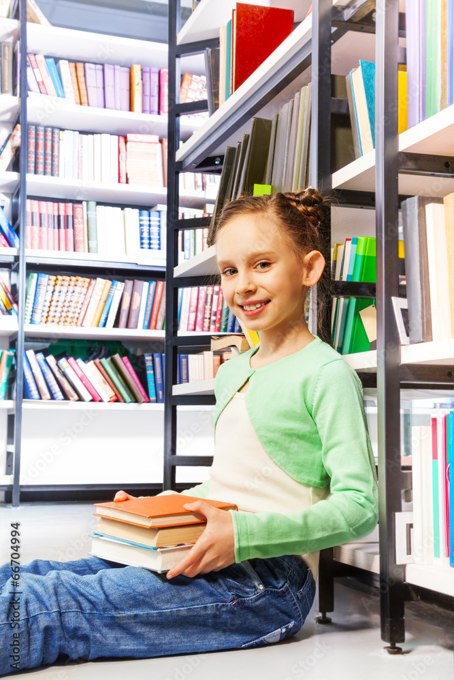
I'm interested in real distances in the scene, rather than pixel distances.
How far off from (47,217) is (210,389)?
1352 millimetres

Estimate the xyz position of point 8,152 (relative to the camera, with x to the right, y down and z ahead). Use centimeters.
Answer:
(-101, -86, 293)

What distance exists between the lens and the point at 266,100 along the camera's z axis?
1.65 metres

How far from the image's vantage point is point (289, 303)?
1.04 metres

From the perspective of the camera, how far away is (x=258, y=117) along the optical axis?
5.56 feet

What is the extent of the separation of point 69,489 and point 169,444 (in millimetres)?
738

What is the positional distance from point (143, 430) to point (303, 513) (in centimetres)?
242

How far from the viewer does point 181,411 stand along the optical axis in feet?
10.7

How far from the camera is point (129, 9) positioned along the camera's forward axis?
3.31 m

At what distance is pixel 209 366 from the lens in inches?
110

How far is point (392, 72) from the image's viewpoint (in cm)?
100

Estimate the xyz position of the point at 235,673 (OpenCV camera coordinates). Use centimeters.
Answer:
(1, 42, 80)

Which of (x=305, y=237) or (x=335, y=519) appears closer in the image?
(x=335, y=519)

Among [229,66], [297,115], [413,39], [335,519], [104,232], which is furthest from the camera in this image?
[104,232]

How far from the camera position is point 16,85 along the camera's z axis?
293cm

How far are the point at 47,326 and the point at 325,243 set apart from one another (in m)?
1.90

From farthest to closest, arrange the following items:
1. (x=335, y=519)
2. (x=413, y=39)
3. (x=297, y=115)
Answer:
(x=297, y=115)
(x=413, y=39)
(x=335, y=519)

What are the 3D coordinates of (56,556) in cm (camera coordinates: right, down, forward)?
(-41, 52, 153)

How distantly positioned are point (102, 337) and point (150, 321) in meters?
0.25

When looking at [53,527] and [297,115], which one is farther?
[53,527]

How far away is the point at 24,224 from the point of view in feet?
9.13

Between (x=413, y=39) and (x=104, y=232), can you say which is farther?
(x=104, y=232)

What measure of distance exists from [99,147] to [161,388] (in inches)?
46.6
